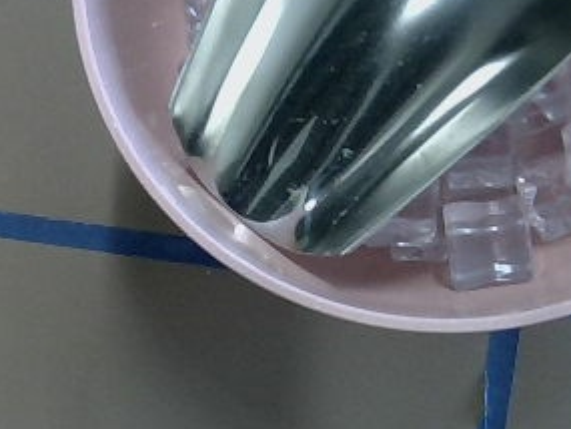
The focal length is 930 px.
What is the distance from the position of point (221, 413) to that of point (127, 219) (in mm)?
81

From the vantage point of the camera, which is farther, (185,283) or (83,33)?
(185,283)

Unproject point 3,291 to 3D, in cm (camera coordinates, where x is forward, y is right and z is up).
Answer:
(34.6, -10.8, -2.9)

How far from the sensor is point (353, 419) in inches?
13.13

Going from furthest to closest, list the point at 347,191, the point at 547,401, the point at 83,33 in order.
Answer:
1. the point at 547,401
2. the point at 347,191
3. the point at 83,33

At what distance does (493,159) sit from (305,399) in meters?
0.11

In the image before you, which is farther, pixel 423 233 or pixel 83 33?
pixel 423 233

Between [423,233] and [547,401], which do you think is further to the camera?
[547,401]

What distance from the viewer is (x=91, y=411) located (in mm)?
339

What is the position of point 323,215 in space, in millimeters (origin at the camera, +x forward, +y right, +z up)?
(281, 11, 0)

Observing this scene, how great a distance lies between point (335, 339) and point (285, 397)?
0.03 metres

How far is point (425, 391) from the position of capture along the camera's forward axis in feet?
1.09

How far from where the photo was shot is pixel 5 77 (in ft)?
1.17

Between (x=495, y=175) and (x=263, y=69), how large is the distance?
0.264 feet

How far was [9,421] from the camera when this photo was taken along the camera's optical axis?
13.39 inches

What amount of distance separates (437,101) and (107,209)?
0.14 metres

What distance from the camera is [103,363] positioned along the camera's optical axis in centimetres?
34.1

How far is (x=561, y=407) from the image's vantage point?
33.0 centimetres

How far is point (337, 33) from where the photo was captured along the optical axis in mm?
274

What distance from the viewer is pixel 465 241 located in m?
0.29

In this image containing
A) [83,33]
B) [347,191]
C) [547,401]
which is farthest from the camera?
[547,401]

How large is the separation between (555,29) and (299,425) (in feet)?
0.53

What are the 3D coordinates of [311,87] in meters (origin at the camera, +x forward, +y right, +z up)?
(0.278, 0.007, 0.037)
